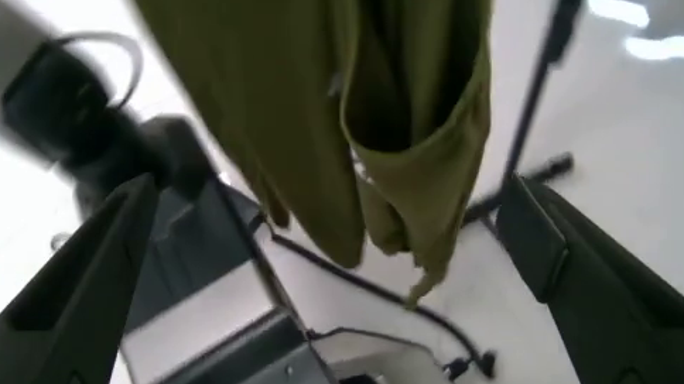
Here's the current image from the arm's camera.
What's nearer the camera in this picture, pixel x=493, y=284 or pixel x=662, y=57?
pixel x=493, y=284
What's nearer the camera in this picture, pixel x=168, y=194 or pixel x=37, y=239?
pixel x=168, y=194
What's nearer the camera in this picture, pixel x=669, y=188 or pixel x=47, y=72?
pixel x=47, y=72
